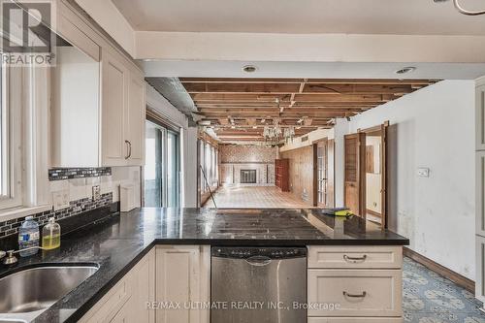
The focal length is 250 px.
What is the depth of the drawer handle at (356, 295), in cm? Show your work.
Endpoints: (342, 294), (366, 294)
True size ≈ 15.3 cm
Size in pixels = 366 − 342 = 24 px
Depth = focal length × true size / size in pixels = 250 × 15.3 / 24 = 159.4 cm
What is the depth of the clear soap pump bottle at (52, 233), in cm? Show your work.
Endpoints: (51, 216), (51, 249)
True size ≈ 18.5 cm
Size in pixels = 249 − 216 = 33 px
Depth = focal length × true size / size in pixels = 250 × 18.5 / 33 = 140.2 cm
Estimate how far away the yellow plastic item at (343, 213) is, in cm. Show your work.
Endpoints: (334, 214), (353, 213)
True size ≈ 17.2 cm
Size in pixels = √((353 − 334)² + (214 − 213)²) = 19 px
Depth = focal length × true size / size in pixels = 250 × 17.2 / 19 = 226.3 cm
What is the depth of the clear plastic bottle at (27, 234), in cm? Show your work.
Endpoints: (28, 216), (28, 256)
True size ≈ 21.1 cm
Size in pixels = 256 − 216 = 40 px
Depth = focal length × true size / size in pixels = 250 × 21.1 / 40 = 131.9 cm
